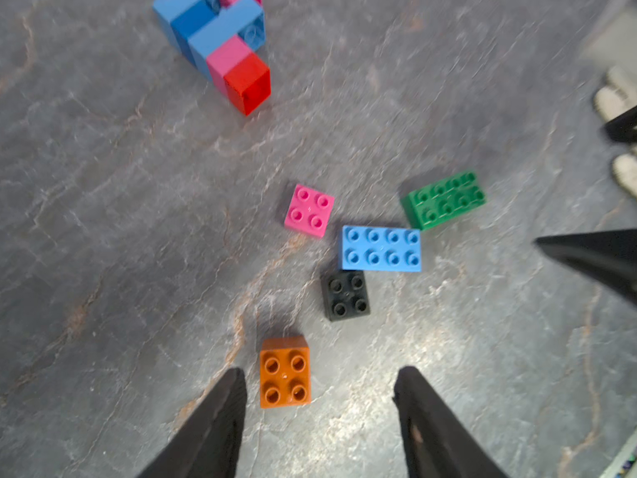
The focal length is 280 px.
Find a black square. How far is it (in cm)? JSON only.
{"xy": [345, 291], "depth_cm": 21.2}
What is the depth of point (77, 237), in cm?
21.0
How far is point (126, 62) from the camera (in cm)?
23.8
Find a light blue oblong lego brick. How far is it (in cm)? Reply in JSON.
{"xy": [237, 19], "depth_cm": 22.2}
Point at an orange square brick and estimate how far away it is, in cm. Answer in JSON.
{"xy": [284, 359], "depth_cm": 18.0}
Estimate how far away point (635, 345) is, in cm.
25.8
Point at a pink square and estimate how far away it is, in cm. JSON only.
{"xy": [306, 217], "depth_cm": 21.6}
